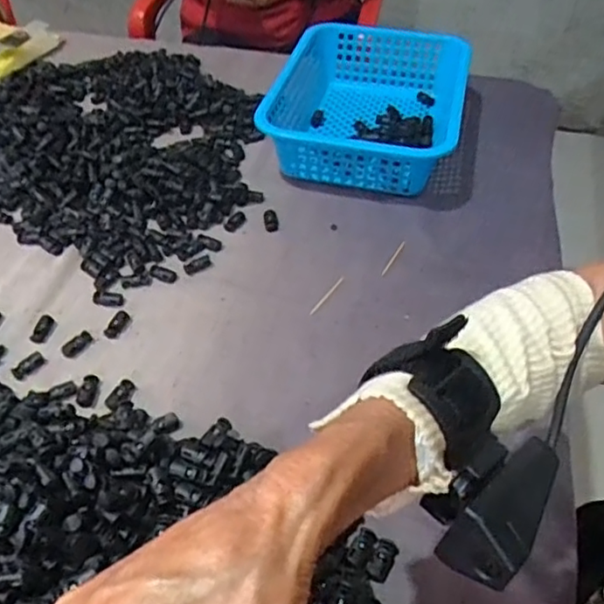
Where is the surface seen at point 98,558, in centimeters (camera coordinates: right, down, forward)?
(-12.9, 16.2, 39.1)

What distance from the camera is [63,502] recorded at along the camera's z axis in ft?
1.333

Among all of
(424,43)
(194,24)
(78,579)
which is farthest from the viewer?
(194,24)

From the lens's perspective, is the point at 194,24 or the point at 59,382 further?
the point at 194,24

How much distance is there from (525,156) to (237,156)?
0.361 m

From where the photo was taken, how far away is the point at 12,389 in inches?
20.30

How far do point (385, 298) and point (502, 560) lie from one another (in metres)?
0.369

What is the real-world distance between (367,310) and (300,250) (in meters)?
0.115

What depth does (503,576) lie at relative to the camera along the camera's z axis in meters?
0.242

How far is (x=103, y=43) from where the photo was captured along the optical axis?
3.156 feet

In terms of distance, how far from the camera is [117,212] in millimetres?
672

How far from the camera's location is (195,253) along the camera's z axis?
2.071ft

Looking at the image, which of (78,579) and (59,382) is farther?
(59,382)

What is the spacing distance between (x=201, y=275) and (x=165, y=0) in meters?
0.768

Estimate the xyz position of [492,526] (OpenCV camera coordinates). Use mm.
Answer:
(75, 88, 243)

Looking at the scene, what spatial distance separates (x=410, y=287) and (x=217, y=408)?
0.228 m

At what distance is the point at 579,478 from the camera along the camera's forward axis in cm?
64.8

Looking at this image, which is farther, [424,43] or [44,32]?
[44,32]

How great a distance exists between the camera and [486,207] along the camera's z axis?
0.718 meters

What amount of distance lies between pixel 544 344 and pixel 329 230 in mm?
401

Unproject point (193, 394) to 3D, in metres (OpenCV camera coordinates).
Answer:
(-0.091, 0.078, 0.519)

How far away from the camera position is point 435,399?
0.826 feet

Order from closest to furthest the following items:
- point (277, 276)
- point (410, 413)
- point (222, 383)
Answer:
1. point (410, 413)
2. point (222, 383)
3. point (277, 276)
